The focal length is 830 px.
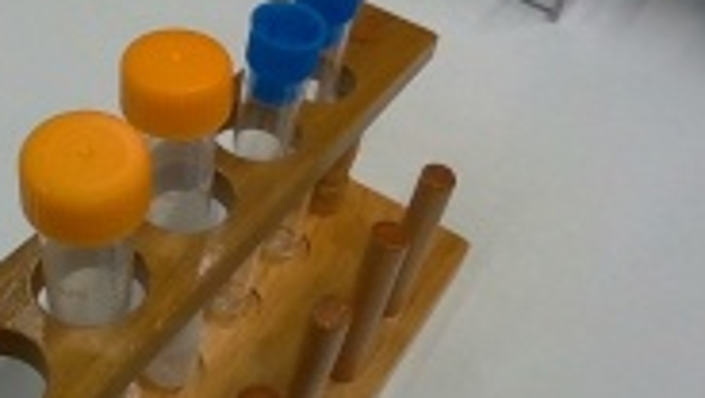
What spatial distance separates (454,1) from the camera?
0.438 meters

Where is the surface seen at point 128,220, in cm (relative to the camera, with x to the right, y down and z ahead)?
(-3.7, 0.4, 13.6)

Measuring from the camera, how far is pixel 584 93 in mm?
400

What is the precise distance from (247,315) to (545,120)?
18.7cm

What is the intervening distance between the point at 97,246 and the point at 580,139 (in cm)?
27.8

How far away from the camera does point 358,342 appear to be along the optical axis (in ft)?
0.749

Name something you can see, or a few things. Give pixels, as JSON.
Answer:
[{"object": "wooden rack", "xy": [296, 331]}]

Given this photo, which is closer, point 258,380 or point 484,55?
point 258,380

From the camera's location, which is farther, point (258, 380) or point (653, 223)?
point (653, 223)

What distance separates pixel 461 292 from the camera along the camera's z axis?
0.295m

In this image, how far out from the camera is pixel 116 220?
0.436 feet

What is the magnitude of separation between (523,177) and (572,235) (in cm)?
3.3

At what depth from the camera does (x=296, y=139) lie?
20.2 centimetres

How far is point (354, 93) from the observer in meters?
0.223

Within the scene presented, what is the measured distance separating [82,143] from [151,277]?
1.69 inches

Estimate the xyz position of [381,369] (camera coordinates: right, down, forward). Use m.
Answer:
(0.008, 0.050, 0.249)

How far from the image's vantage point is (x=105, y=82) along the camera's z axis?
0.338 meters

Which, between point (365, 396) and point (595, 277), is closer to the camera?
point (365, 396)
